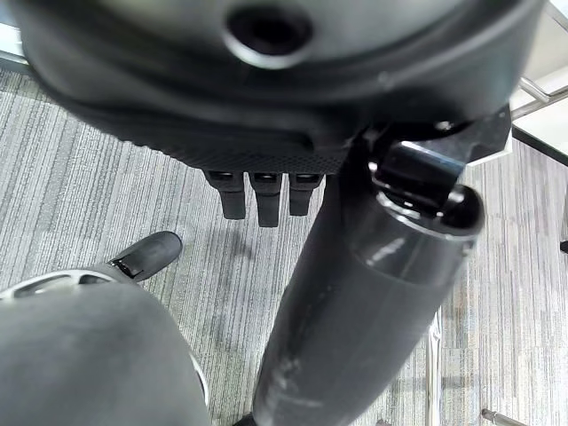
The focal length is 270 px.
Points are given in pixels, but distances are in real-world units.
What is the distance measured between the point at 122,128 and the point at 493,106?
0.263 ft

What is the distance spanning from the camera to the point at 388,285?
0.062m

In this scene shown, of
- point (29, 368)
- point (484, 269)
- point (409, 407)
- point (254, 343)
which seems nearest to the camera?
point (29, 368)

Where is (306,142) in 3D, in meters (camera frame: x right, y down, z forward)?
(0.002, -0.019, 0.064)

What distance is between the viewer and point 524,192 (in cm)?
118.5

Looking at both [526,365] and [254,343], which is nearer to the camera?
[254,343]

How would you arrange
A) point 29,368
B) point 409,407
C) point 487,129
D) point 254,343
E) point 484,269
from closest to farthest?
point 487,129, point 29,368, point 254,343, point 409,407, point 484,269

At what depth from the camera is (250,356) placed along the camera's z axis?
62.2cm

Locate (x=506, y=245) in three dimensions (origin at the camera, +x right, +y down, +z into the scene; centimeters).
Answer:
(83.3, 8.5, 108.7)

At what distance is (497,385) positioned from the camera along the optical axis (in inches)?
38.34

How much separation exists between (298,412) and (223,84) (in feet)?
0.313

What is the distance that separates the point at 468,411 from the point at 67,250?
121.1cm

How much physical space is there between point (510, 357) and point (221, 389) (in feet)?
3.530

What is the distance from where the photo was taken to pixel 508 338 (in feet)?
3.375

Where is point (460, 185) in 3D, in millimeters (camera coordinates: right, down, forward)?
(36, -9, 60)

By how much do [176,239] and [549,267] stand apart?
5.027 feet

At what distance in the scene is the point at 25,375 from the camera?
121 millimetres

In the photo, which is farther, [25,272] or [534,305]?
[534,305]

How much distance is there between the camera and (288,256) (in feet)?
2.261

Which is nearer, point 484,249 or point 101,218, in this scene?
point 101,218

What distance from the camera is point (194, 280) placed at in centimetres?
59.2

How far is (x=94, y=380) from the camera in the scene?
140 mm

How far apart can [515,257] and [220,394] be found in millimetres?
1194
